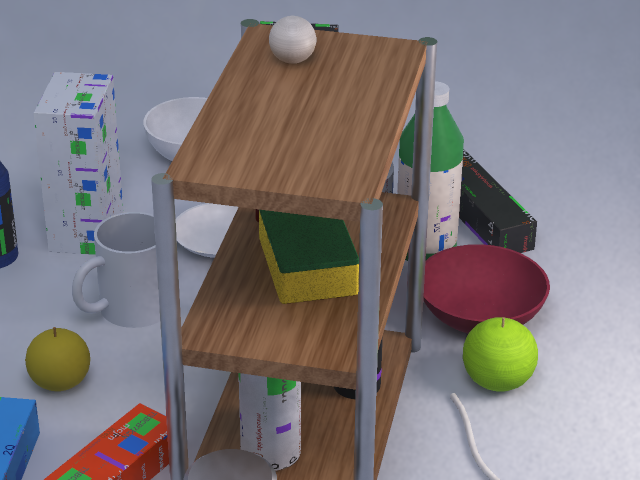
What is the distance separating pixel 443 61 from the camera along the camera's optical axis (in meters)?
2.055

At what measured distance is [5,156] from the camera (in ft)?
6.070

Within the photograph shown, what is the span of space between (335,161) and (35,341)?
42.1 centimetres

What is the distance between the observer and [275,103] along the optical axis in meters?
1.275

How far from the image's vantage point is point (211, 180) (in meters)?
1.177

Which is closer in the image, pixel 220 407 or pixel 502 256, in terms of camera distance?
pixel 220 407

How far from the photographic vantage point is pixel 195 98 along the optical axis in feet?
6.152

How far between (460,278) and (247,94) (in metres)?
0.428

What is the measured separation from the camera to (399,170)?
1.637 meters

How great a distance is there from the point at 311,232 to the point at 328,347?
0.116 m

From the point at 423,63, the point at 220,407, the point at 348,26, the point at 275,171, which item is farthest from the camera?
the point at 348,26

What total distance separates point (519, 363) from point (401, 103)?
12.41 inches

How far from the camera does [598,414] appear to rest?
147.4cm

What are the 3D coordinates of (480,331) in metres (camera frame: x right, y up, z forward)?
(0.150, -0.086, 1.478)

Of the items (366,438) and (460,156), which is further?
(460,156)

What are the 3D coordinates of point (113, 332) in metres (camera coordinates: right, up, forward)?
(-0.206, -0.092, 1.572)

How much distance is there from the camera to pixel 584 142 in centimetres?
188.6
